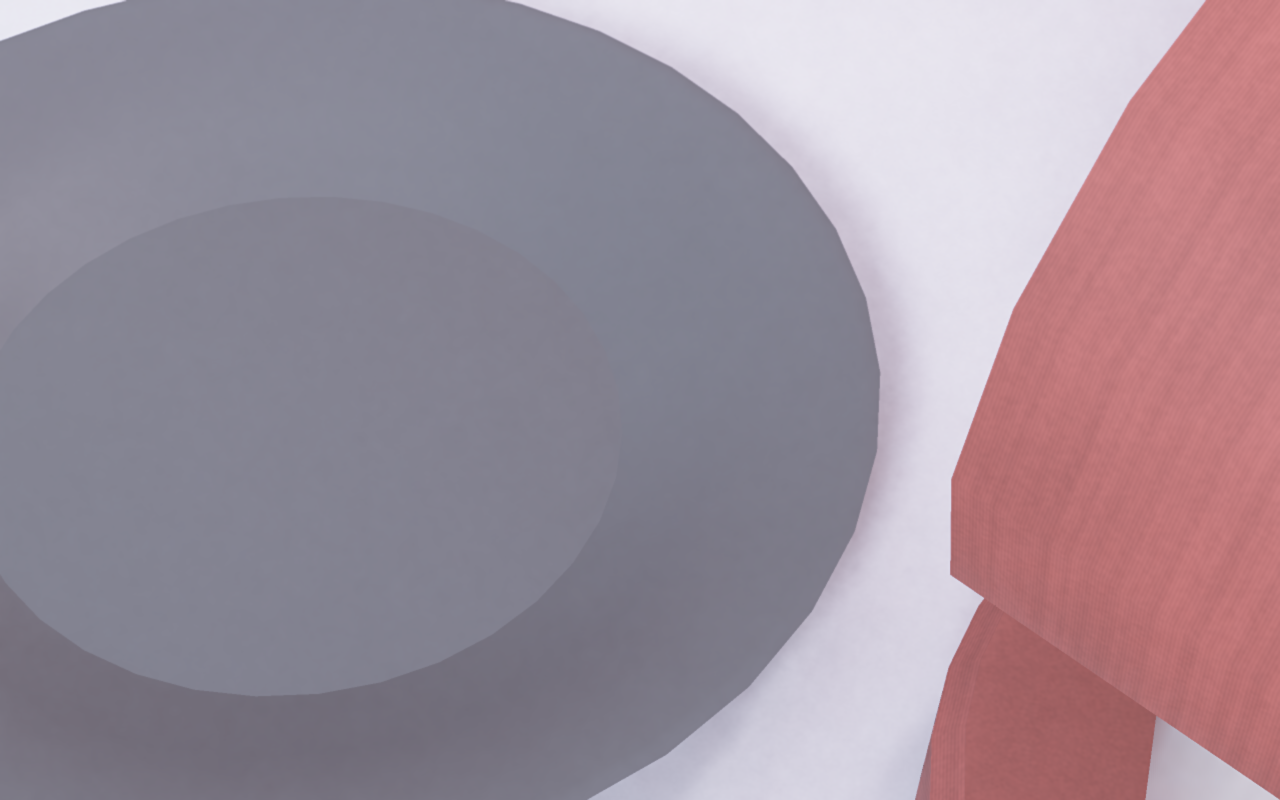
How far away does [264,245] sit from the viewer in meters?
0.388

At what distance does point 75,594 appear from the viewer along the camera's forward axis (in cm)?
33.7

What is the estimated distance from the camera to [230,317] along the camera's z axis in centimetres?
37.6

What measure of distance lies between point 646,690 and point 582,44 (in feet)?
0.452

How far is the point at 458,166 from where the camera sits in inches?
15.64

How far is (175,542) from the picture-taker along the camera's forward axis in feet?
1.130

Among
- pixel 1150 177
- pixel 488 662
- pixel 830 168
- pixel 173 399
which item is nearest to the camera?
pixel 1150 177

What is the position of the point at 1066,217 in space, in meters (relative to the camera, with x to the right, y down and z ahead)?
(0.041, -0.018, 0.212)

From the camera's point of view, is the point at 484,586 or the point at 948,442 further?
the point at 948,442

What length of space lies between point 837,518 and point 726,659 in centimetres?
3.0

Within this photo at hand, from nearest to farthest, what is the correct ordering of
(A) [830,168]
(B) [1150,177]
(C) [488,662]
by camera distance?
1. (B) [1150,177]
2. (C) [488,662]
3. (A) [830,168]

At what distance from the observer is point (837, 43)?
43.6 cm

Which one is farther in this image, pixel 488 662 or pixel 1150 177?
pixel 488 662

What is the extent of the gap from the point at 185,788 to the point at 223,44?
0.155 meters

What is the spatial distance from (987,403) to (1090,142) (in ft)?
0.691

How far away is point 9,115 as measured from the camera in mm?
389

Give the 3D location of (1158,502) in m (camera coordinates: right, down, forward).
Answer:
(0.050, 0.010, 0.213)

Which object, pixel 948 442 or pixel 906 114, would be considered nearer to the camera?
pixel 948 442

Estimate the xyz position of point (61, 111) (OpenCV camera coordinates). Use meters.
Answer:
(-0.103, -0.052, 0.392)

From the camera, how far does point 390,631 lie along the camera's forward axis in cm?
33.5

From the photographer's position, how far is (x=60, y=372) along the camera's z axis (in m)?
0.367

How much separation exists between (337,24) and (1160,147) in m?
0.229

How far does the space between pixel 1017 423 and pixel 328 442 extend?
0.540ft
